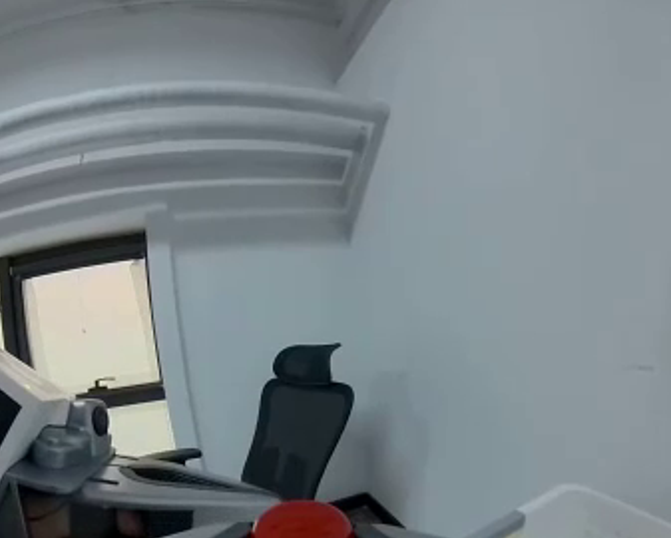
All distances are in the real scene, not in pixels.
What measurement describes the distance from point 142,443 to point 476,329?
5.782 feet

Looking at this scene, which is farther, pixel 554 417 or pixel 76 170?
pixel 76 170

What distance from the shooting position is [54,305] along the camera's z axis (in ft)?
4.225

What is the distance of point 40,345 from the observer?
1.212 metres

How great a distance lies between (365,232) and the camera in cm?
153.5

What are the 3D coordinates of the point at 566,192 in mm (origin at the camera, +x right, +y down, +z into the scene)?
(538, -215, 661)

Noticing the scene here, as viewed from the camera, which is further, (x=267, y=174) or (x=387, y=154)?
(x=267, y=174)

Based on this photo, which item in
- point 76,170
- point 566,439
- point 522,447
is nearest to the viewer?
point 566,439

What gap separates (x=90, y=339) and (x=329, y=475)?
1.579 meters

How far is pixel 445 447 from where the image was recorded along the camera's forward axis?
3.173 feet

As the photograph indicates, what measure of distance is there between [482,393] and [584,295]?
1.414ft

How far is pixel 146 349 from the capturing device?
144.3 centimetres

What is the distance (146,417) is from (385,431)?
1.331 metres

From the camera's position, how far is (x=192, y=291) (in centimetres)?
135.4

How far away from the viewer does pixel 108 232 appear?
139.9 cm

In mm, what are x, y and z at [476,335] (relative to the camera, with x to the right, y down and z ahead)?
(448, 188, 899)

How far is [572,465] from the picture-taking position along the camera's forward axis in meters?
0.541

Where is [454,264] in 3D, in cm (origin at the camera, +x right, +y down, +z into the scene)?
(39.4, -3.0, 100.3)

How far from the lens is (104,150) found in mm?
1167

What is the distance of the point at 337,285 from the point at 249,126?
0.866 meters

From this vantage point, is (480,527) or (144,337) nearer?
(480,527)

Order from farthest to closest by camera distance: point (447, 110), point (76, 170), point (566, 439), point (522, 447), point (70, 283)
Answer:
point (70, 283), point (76, 170), point (447, 110), point (522, 447), point (566, 439)

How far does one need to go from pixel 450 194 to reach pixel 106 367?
71.59 inches
